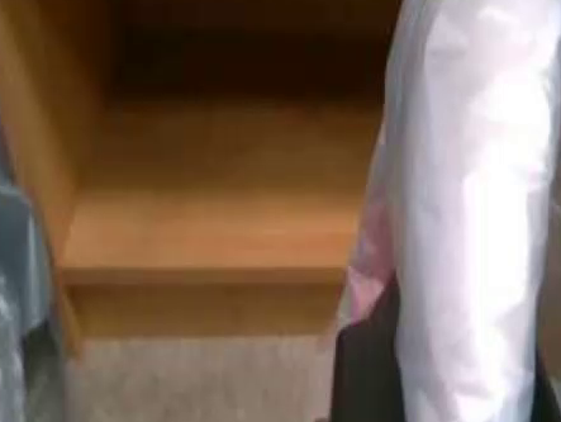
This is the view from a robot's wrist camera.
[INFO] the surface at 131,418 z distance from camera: 47 centimetres
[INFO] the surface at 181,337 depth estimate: 52 centimetres
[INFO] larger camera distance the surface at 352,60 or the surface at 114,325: the surface at 352,60
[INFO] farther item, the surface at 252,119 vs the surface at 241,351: the surface at 252,119
